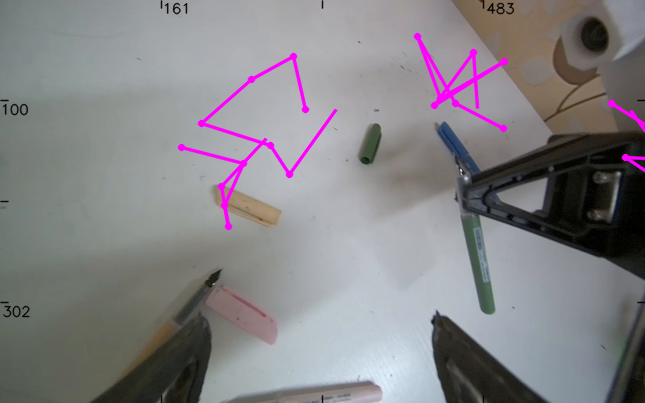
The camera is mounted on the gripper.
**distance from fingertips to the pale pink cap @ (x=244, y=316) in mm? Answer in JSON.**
{"answer_mm": 100}

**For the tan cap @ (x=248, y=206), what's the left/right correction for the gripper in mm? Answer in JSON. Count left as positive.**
{"left_mm": 62}

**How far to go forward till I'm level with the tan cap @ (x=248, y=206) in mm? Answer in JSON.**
{"answer_mm": 113}

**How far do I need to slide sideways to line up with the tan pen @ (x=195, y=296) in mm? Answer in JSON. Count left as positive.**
{"left_mm": 90}

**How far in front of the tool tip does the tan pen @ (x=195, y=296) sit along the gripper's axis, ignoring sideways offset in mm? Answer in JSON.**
{"answer_mm": 56}

